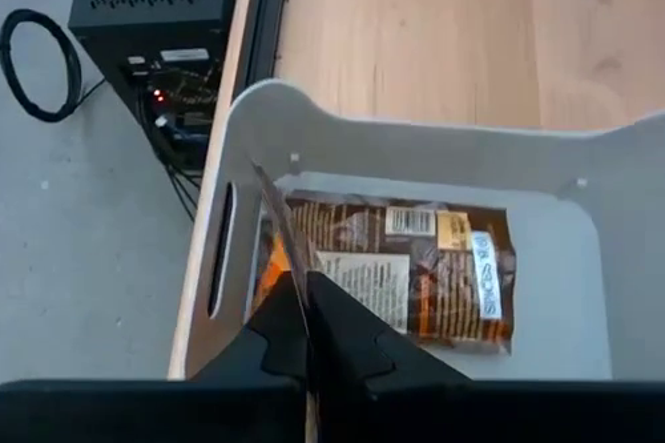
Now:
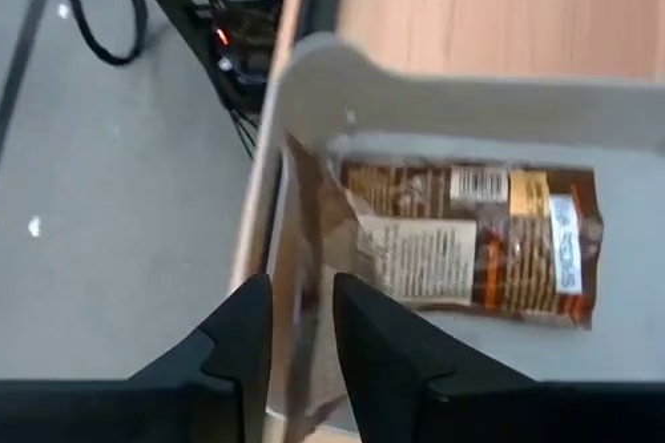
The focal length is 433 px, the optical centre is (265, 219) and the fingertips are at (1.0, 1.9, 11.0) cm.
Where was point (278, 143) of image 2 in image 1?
[228, 175]
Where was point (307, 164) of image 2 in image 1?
[254, 200]
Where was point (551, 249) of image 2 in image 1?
[474, 279]
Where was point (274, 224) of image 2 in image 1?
[222, 257]
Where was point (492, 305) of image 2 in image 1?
[426, 333]
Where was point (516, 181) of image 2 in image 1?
[442, 218]
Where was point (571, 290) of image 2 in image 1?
[492, 317]
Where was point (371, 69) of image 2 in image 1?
[314, 110]
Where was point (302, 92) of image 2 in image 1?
[252, 128]
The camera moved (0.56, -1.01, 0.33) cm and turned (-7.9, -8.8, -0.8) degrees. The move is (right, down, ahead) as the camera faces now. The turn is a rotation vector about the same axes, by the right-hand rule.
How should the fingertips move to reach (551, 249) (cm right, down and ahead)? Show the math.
Same point in image 1: (474, 279)
Lens distortion: small
With the camera's turn undone = (474, 279) rotated by (7.9, 8.8, 0.8) degrees = (560, 225)
Parallax in y = 225 - 249 = -24 px
Pixels from centre = 225 - 219 = 6 px
Depth = (focal length × move down - pixels from centre × move ahead) / parallax = (433 × (-1.01) - 6 × 0.33) / (-24) = (-437.33 - 1.98) / (-24) = -439.31 / (-24) = 18.3 cm
Right of the camera ≈ 12.3 cm
Down from the camera ≈ 1.3 cm
From the fingertips = (right, down, depth) - fingertips = (12.3, 1.3, 18.3) - (1.0, 1.9, 11.0) = (11.3, -0.6, 7.3) cm
Is that point where the fingertips would close? no
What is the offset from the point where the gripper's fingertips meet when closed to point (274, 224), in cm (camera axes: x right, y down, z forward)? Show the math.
Same point in image 1: (222, 257)
Lens distortion: small
With the camera's turn undone = (222, 257) rotated by (7.9, 8.8, 0.8) degrees = (289, 197)
Parallax in y = 197 - 224 = -27 px
Pixels from centre = 197 - 219 = -22 px
Depth = (focal length × move down - pixels from centre × move ahead) / parallax = (433 × (-1.01) - (-22) × 0.33) / (-27) = (-437.33 - (-7.26)) / (-27) = -430.07 / (-27) = 15.9 cm
Right of the camera = (x - centre x) × depth / focal length = (274 - 265) × 15.9 / 433 = 0.3 cm
Down from the camera = (y - centre y) × depth / focal length = (224 - 219) × 15.9 / 433 = 0.2 cm
From the fingertips = (right, down, depth) - fingertips = (0.3, 0.2, 15.9) - (1.0, 1.9, 11.0) = (-0.7, -1.7, 4.9) cm
Is that point where the fingertips would close? no
